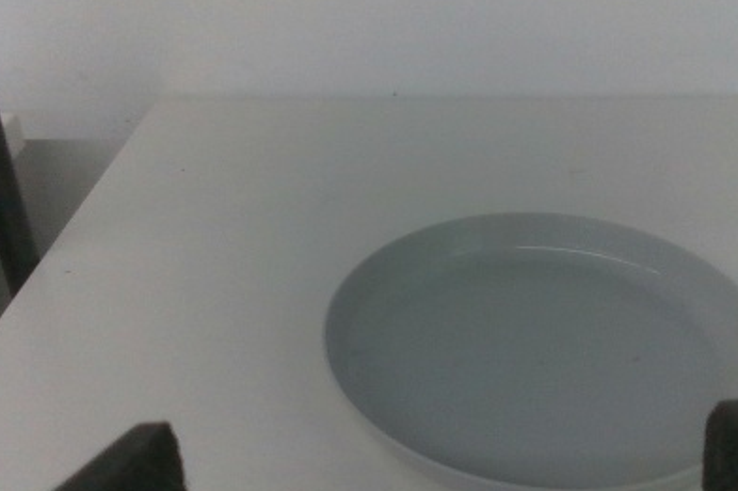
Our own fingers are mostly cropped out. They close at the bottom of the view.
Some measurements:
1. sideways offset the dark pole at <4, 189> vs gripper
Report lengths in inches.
8.1 inches left
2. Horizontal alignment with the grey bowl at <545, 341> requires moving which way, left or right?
Right
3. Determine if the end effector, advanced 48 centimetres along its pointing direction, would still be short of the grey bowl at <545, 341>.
No
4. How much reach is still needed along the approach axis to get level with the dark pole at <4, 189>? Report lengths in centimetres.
Approximately 29.8 centimetres
